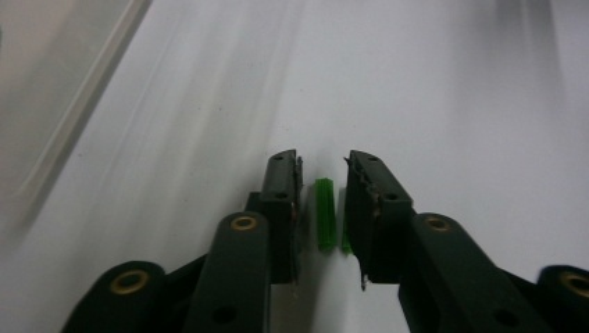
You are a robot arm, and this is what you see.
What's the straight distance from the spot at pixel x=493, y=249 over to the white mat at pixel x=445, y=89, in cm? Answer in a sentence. The estimated distance from the white mat at pixel x=445, y=89 to the spot at pixel x=493, y=249 is 7.7 cm.
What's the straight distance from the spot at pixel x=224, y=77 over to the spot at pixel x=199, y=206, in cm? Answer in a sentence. The estimated distance from the spot at pixel x=199, y=206 to the spot at pixel x=224, y=77 is 5.6 cm.
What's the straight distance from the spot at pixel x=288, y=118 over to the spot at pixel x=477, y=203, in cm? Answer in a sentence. The estimated distance from the spot at pixel x=477, y=203 to the spot at pixel x=288, y=118 is 8.9 cm.
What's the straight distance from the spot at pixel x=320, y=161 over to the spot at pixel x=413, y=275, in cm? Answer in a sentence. The estimated distance from the spot at pixel x=413, y=275 to the spot at pixel x=320, y=161 is 6.3 cm.
